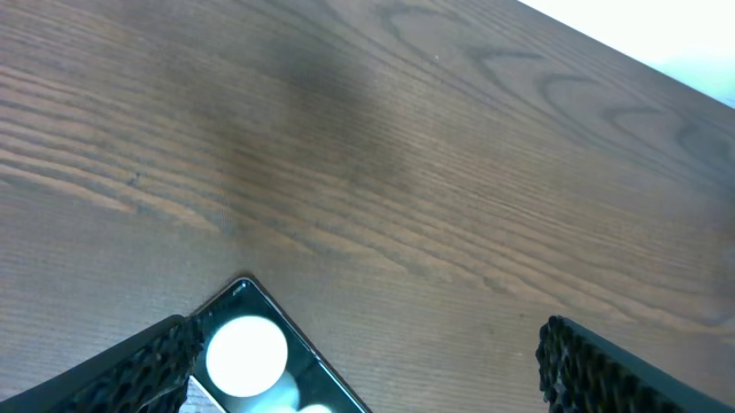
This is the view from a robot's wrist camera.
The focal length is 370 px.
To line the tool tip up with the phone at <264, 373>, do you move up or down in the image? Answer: down
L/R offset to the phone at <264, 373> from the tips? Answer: 3 in to the left
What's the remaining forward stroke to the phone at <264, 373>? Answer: 5 in
